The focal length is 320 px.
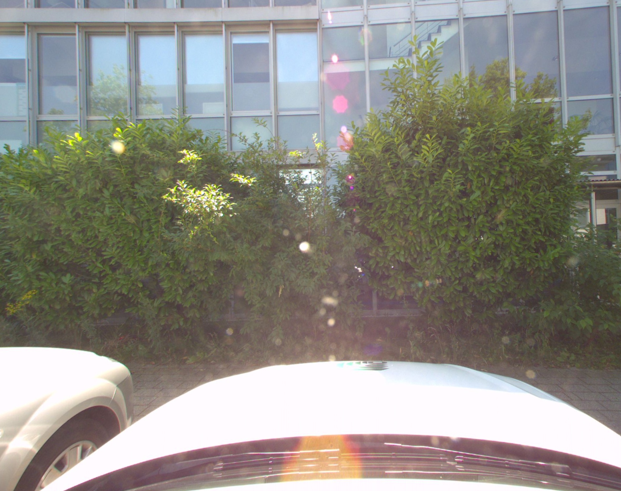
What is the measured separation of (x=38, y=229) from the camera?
14.9 ft

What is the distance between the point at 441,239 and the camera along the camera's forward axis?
3648 mm

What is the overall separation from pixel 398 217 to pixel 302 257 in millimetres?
1270

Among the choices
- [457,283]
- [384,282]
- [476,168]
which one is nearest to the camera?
[476,168]

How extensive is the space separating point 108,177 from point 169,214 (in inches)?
36.9

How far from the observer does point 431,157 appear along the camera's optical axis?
3.51 metres

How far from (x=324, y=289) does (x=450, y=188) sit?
6.37 ft

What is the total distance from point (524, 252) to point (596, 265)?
0.95 metres

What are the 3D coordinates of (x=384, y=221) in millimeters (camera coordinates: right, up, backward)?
(928, 288, -3804)

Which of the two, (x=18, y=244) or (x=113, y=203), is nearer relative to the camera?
(x=113, y=203)

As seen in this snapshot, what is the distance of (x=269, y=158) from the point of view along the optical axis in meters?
4.01

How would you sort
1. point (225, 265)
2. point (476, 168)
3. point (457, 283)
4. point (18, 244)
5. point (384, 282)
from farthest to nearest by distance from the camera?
point (18, 244) → point (225, 265) → point (384, 282) → point (457, 283) → point (476, 168)

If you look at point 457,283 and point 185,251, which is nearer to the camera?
point 457,283

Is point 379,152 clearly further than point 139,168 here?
No

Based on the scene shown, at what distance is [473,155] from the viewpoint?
366 centimetres

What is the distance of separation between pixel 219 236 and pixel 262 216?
2.51 ft

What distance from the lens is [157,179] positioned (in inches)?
173

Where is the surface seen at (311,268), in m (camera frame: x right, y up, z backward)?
(0.03, -0.27, -3.91)

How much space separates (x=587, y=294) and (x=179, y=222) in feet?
17.5

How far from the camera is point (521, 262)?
352cm

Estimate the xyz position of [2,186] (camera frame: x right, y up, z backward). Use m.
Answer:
(-4.50, 0.88, -5.46)

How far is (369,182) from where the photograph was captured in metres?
3.97

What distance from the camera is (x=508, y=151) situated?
11.6 feet
